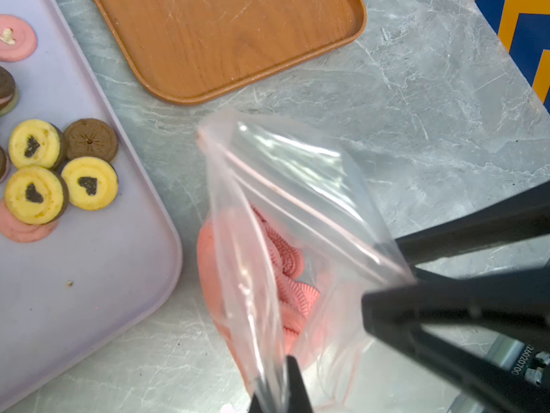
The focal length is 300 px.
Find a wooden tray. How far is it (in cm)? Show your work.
Position in the image: (217, 11)
Edges: (107, 22), (365, 22)
Apparent span = 365 − 107 = 258 px
True span ≈ 22.1 cm
Distance from the camera = focal length × true span ÷ apparent span = 300 × 22.1 ÷ 258 = 25.7 cm
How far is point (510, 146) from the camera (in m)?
0.329
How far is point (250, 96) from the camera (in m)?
0.243
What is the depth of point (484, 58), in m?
0.347
